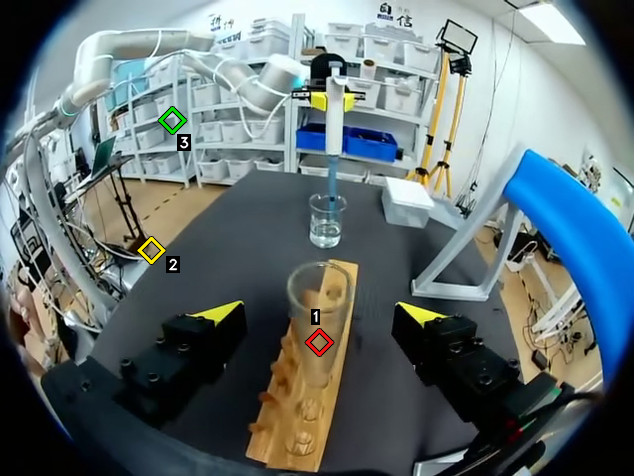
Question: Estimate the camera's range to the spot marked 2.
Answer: Roughly 129.8 cm

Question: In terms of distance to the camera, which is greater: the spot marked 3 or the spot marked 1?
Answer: The spot marked 3

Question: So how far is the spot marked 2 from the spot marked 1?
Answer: Roughly 186.3 cm

